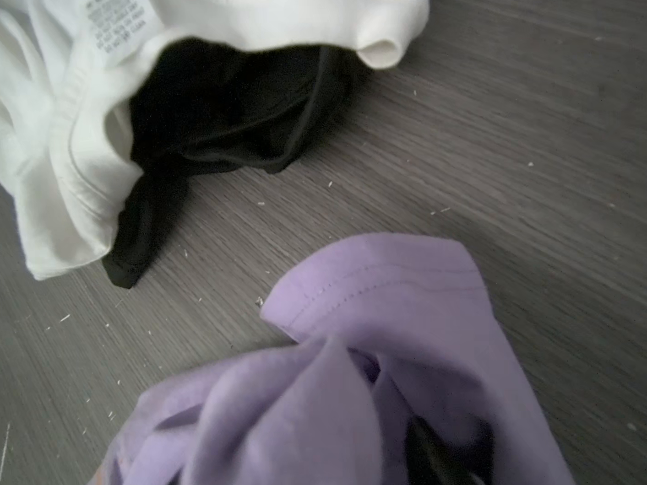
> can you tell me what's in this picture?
a few crumpled pieces of clothing or fabric in white, black and purple are lying on a dark grey wood-grain surface scattered with small pale specks.
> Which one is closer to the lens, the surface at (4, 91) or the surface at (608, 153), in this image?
the surface at (608, 153)
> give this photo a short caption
crumpled clothes on a grey surface
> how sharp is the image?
a bit soft and blurry
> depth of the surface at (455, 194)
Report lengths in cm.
approx. 14.6 centimeters
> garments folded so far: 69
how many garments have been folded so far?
69 garments
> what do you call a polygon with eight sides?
a polygon with eight sides is called an octagon.
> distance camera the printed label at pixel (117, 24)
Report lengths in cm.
approx. 11.1 centimeters
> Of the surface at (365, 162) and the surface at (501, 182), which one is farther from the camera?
the surface at (365, 162)
